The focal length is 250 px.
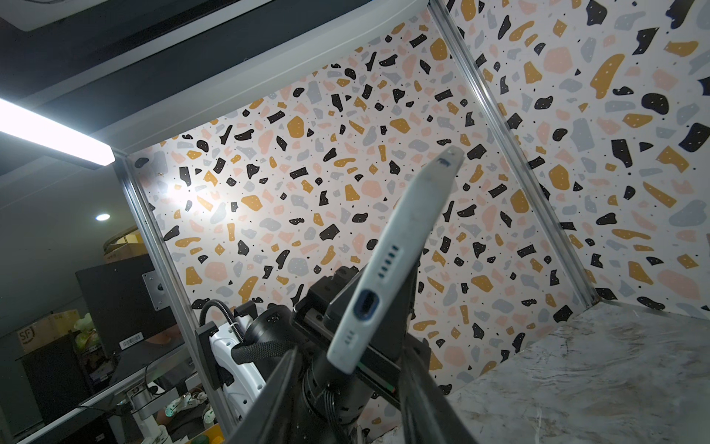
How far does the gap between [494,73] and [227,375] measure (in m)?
0.923

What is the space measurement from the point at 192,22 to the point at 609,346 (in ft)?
7.718

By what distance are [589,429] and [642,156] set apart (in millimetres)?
476

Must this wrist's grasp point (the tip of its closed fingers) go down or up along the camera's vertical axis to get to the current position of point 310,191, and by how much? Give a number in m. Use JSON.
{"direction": "up", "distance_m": 0.129}

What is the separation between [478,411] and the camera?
1.746ft

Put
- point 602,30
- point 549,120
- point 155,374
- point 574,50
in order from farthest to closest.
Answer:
point 155,374 > point 549,120 > point 574,50 > point 602,30

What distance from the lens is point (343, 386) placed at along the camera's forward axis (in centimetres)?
18.0

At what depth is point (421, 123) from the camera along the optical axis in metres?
0.774

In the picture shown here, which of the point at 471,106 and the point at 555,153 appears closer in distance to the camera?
the point at 555,153

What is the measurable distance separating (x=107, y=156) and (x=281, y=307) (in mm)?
670

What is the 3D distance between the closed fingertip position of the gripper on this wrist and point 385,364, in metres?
0.072

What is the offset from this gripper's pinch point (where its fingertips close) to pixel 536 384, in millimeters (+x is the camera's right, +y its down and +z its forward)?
(397, 277, 432)

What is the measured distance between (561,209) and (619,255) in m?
0.153

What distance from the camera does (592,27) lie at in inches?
18.75

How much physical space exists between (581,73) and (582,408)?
610 millimetres

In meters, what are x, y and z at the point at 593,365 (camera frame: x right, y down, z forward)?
(0.492, 0.276, 0.501)

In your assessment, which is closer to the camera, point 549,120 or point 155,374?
point 549,120

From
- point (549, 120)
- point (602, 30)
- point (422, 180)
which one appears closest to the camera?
point (422, 180)

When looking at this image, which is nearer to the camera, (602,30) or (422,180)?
(422,180)

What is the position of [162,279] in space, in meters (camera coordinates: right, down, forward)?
(-0.498, 0.150, 0.662)

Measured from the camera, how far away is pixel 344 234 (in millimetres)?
735

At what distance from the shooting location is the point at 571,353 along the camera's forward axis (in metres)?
0.551

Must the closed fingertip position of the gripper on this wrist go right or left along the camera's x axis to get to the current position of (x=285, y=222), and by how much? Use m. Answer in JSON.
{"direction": "left", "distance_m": 0.189}

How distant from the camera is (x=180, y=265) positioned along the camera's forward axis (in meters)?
0.694

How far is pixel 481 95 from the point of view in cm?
75.3

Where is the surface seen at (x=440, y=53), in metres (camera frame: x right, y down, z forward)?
(0.288, -0.491, 0.788)

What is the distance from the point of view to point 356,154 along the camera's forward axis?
0.765 meters
